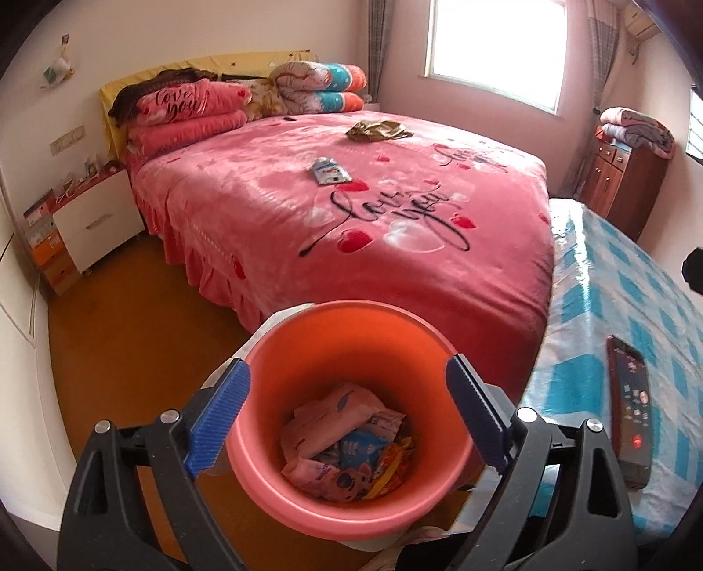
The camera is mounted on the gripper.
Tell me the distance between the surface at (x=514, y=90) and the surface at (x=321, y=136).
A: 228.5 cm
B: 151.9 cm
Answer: A
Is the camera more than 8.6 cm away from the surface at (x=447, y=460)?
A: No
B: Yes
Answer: B
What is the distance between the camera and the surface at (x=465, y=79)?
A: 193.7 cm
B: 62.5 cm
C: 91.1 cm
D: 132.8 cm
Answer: A
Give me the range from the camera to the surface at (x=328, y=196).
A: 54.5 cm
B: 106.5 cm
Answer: A
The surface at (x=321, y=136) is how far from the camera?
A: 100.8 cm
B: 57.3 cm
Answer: A
